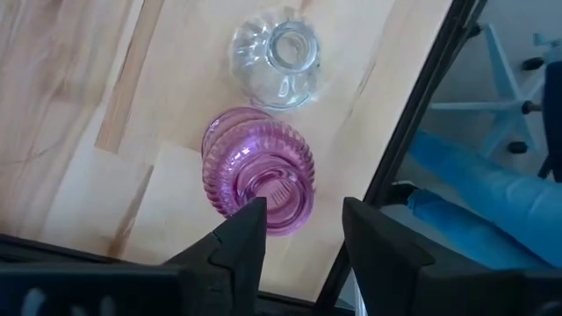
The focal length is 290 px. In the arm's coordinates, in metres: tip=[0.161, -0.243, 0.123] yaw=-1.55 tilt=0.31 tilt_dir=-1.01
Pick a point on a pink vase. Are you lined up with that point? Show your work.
Pink vase: at (260, 169)
Going straight down, the gripper lands at: (291, 193)
Gap right in the image ~ -0.013 m
Gap up in the image ~ 0.011 m
Image right, in the arm's axes = (cos(yaw), sin(yaw)) = (cos(-1.55), sin(-1.55)) = (0.021, -1.000)
Image up, in the arm's axes = (-sin(yaw), cos(yaw)) = (1.000, 0.021)
Move = gap right * image right + gap up * image up = -0.013 * (0.021, -1.000) + 0.011 * (1.000, 0.021) = (0.011, 0.013) m
New position = tip + move = (0.161, -0.243) + (0.011, 0.013) = (0.172, -0.230) m
Distance to move = sqrt(0.011**2 + 0.013**2) = 0.017 m
Lined up (within 0.02 m)? 0.017 < 0.02, so yes
